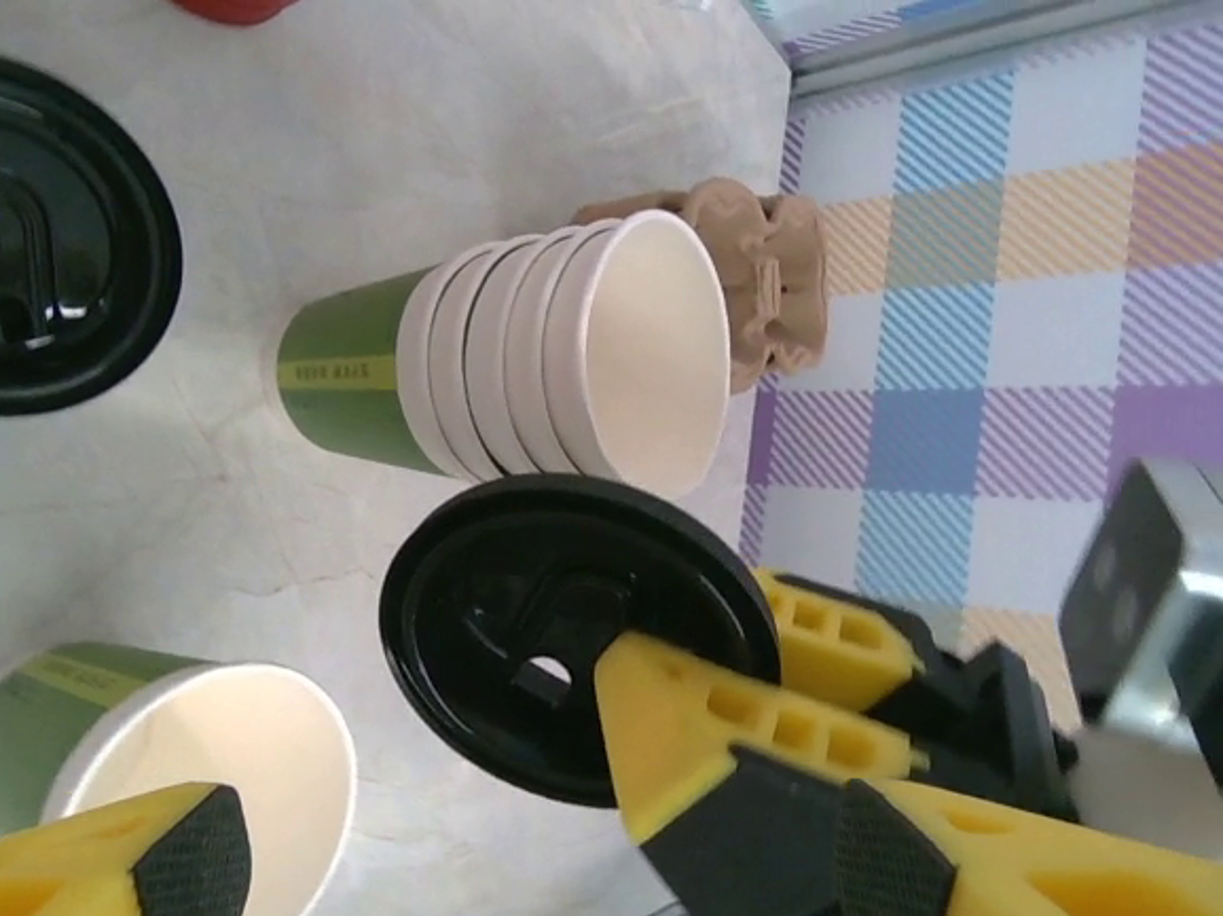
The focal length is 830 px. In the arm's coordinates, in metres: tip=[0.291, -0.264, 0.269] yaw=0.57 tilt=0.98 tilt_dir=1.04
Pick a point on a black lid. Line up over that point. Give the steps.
Black lid: at (546, 637)
Spot straight below the gripper: left of the image
Gap right in the image ≈ 0.076 m
Gap up in the image ≈ 0.000 m
Image right, in the arm's axes = (cos(yaw), sin(yaw)) = (cos(0.57), sin(0.57)) = (0.842, 0.540)
Image up, in the arm's axes = (-sin(yaw), cos(yaw)) = (-0.540, 0.842)
Move = gap right · image right + gap up · image up = 0.076 · (0.842, 0.540) + 0.000 · (-0.540, 0.842) = (0.064, 0.041) m
Goal = tip + move = (0.291, -0.264) + (0.064, 0.041) = (0.355, -0.223) m
Distance to move = √(0.064² + 0.041²) = 0.076 m
Lined up before moving (within 0.02 m)? 0.076 ≥ 0.02, so no
